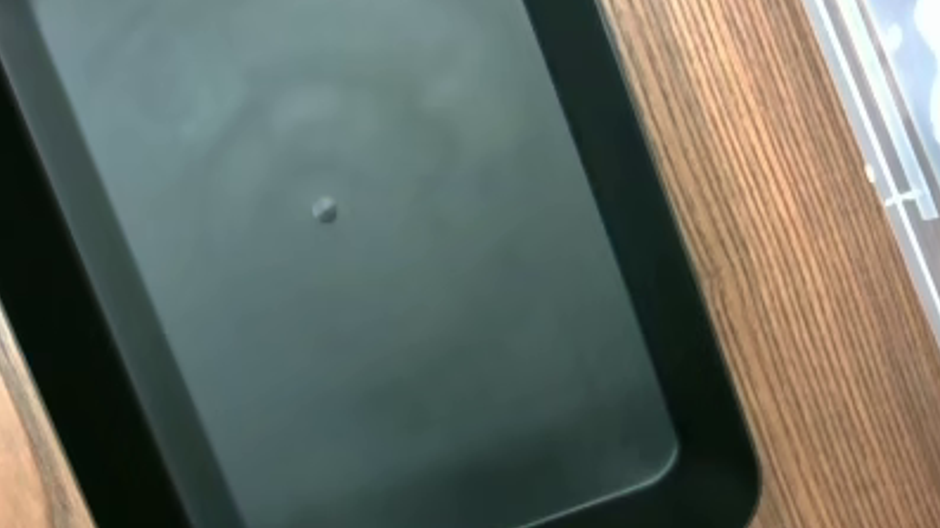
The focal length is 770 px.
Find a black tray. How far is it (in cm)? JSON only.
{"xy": [268, 84], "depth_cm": 25.1}
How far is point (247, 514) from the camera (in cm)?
26.6
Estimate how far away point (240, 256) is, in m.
0.26
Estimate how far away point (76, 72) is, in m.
0.25
